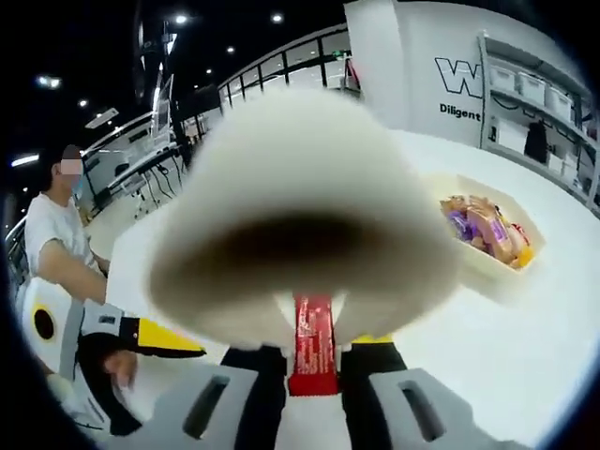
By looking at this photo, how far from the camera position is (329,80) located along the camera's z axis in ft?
8.63

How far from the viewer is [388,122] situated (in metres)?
1.97

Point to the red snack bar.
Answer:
[313,345]

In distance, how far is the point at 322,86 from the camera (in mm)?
2797

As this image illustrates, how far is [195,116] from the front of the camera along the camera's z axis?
1.76m

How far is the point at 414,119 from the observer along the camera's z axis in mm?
1847

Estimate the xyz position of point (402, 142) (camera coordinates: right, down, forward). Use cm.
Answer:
(32.7, -32.6, 59.6)

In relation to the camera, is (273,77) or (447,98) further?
(273,77)

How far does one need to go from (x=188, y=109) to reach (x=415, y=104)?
2.73m

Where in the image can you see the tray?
(487, 267)

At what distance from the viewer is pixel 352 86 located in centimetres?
186.0

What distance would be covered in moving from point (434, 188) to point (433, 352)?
235mm

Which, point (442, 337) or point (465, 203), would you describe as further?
point (465, 203)

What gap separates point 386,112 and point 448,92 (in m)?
0.87

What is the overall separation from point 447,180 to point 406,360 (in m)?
0.28

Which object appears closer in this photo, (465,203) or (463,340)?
(463,340)

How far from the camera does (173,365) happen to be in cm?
11.2

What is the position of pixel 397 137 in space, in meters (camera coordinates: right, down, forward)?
(0.354, -0.395, 0.678)

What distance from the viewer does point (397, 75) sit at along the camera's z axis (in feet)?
5.02
